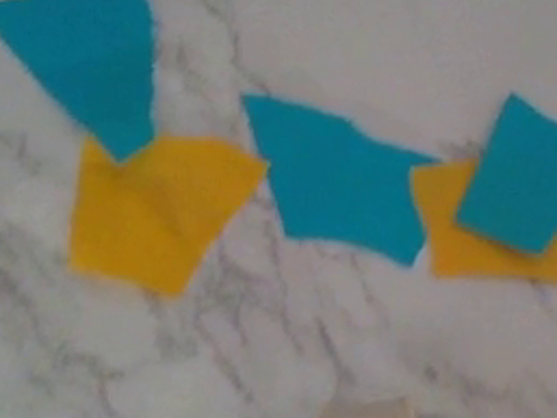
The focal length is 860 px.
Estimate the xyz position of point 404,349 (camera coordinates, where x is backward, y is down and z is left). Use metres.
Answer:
(-0.249, 0.042, -0.037)

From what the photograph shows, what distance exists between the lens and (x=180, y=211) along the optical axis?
10.13 inches

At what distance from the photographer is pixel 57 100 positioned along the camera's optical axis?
0.873 ft

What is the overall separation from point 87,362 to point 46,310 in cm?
1.8

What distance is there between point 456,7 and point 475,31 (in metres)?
0.011

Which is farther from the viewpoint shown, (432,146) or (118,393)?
(432,146)

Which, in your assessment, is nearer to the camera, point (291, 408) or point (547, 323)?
point (291, 408)

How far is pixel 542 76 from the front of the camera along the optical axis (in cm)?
29.8

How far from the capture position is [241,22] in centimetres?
28.8

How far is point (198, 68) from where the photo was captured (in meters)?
0.278

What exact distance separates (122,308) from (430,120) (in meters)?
0.116

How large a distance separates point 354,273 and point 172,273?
0.174 feet

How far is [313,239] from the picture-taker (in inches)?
10.22

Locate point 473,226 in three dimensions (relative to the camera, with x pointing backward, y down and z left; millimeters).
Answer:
(-267, 5, -62)

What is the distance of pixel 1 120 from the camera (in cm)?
26.2

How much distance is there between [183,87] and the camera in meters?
0.274

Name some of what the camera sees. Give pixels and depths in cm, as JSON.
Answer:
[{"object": "paper scraps", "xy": [341, 172], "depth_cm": 27.0}]

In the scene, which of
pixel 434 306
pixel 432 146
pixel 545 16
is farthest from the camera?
pixel 545 16
